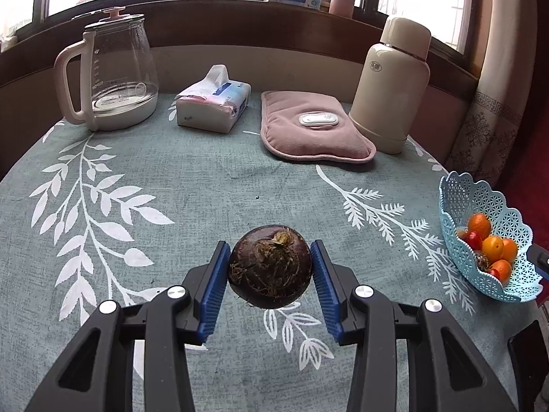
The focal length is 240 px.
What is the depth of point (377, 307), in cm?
6.7
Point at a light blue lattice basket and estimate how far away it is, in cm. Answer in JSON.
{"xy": [462, 198], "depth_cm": 27.1}
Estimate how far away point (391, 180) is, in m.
0.32
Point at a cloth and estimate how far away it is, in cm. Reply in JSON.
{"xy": [140, 203], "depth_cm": 22.2}
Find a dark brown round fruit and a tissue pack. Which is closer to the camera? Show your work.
Dark brown round fruit: at (269, 273), depth ≈ 10.0 cm
Tissue pack: at (213, 104), depth ≈ 33.1 cm
Compare the depths: 10.0 < 33.1
Closer: dark brown round fruit
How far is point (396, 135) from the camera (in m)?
0.38
